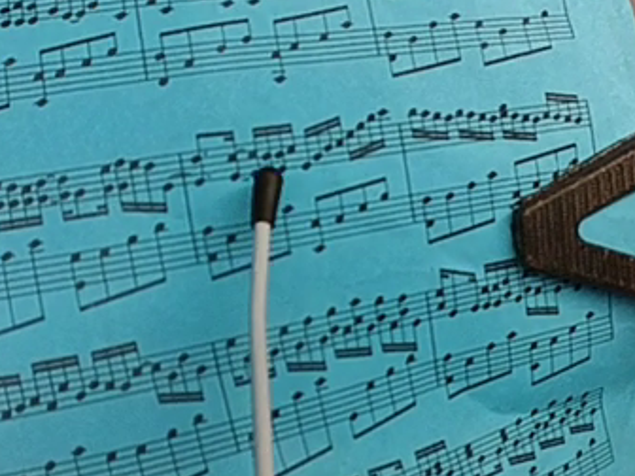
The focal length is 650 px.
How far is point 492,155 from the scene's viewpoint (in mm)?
150

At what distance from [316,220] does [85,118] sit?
0.168 ft

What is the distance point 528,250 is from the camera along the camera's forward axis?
14.8 centimetres

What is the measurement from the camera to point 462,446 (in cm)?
14.9

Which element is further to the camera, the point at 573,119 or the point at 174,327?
the point at 573,119

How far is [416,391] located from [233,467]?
4.6 centimetres

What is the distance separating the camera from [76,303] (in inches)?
4.45

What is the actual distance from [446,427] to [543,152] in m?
0.070

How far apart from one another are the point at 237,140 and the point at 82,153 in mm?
31

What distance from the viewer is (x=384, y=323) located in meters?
0.142

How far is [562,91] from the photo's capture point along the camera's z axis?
153 millimetres

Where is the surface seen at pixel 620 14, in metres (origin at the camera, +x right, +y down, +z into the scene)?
(0.083, -0.060, 0.156)

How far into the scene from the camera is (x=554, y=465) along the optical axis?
0.526 feet

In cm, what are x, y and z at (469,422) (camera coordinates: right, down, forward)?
(3.7, 4.5, 15.1)

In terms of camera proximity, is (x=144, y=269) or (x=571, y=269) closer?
(x=144, y=269)

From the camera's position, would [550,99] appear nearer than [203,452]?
No

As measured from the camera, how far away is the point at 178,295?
122mm
